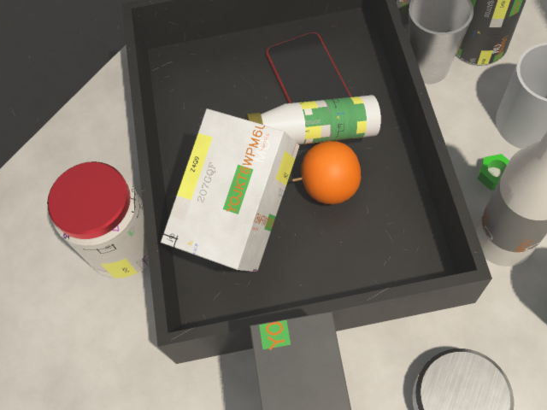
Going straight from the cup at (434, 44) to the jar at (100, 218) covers 381 millimeters.
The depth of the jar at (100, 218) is 580 millimeters.
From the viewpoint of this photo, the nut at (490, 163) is 688 millimeters away.
